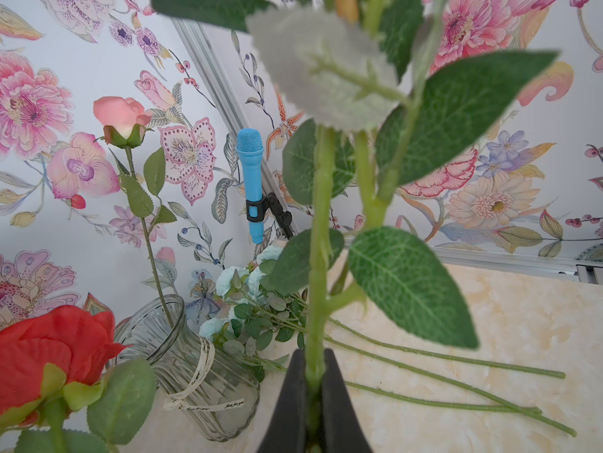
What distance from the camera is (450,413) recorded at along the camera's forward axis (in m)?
0.312

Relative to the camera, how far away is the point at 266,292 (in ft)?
1.711

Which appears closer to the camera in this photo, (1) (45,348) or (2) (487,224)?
(1) (45,348)

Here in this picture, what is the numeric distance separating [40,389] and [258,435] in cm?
30.6

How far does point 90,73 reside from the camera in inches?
16.77

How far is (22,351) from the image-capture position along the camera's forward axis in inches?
6.85

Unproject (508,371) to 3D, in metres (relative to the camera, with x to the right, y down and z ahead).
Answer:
(0.269, 0.175, 0.317)

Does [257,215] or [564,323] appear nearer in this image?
[564,323]

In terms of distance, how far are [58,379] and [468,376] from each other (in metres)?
0.421

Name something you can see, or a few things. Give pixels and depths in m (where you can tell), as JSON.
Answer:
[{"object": "clear glass jar", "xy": [191, 365]}, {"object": "pink rosebud", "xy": [123, 114], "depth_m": 0.333}, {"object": "blue microphone", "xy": [249, 172], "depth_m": 0.478}, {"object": "leafy stem", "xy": [319, 251]}]

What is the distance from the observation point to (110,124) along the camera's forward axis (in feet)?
1.088

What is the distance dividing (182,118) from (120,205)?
0.204 m

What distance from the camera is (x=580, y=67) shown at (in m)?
0.286

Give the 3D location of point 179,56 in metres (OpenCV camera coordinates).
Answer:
(-0.251, -0.329, 0.532)

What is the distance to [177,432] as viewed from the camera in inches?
17.28

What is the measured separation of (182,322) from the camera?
0.320 meters

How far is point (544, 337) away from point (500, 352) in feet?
0.198

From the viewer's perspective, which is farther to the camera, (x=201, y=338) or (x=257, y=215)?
(x=257, y=215)
